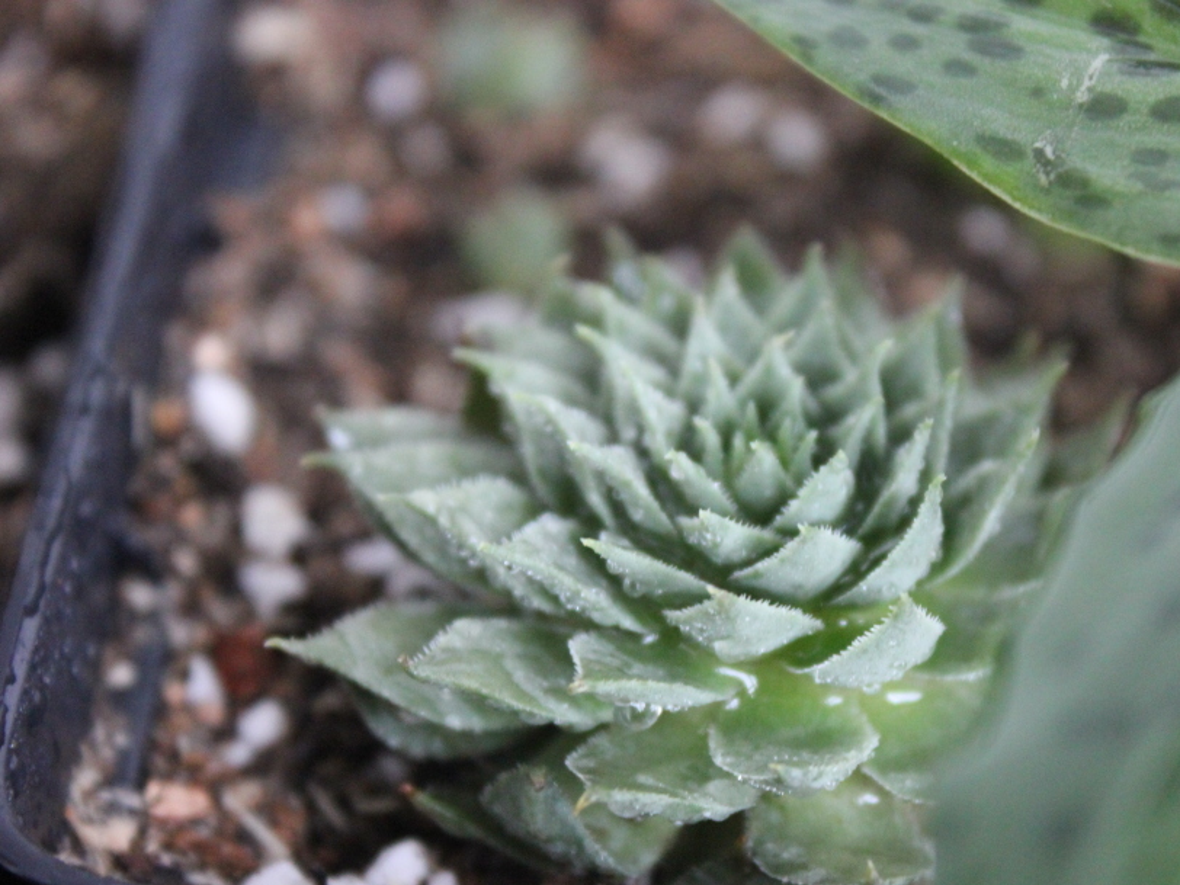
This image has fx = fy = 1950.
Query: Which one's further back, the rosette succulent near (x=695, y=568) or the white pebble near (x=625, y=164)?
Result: white pebble
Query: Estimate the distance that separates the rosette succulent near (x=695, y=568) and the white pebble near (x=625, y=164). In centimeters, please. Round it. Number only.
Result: 7
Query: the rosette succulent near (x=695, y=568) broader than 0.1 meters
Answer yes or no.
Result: no
